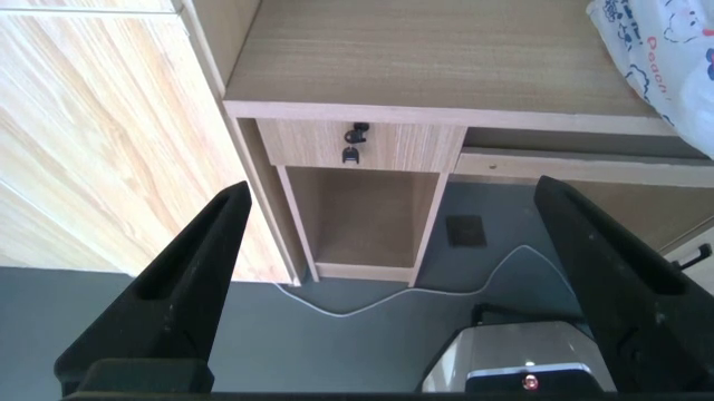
[request] Point (627, 260) and point (562, 117): which is further from the camera?
[reply] point (562, 117)
[request] Which is closer: point (393, 184), point (102, 57)?
[reply] point (102, 57)
[request] Need depth of point (483, 291) from the camera. Give it in centimeters. Number only.
[reply] 97.9
[request] i need the depth for point (191, 330)
Give it in centimeters. Number only.
[reply] 8.6
[request] Say whether point (107, 129) is located less than 20 centimetres from the camera that shot this. Yes or no?
[reply] no
[request] Can you estimate how far point (483, 291) is from point (562, 117)? Give it in centimeters. Number only.
[reply] 64.9
